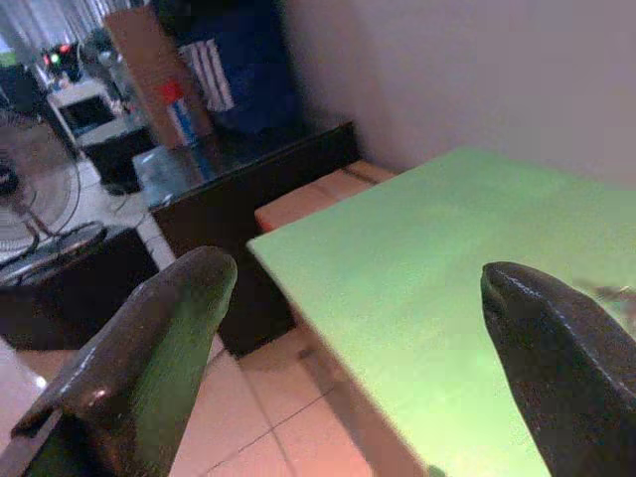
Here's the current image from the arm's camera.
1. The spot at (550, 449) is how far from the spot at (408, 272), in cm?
About 41.2 centimetres.
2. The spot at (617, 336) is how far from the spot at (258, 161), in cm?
About 89.4 centimetres.
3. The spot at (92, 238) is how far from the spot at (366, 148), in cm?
About 90.8 centimetres.
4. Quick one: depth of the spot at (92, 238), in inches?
The camera is 50.7 inches from the spot at (92, 238).
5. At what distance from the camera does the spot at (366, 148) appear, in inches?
About 39.7 inches from the camera.
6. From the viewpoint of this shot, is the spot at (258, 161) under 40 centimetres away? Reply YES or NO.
NO
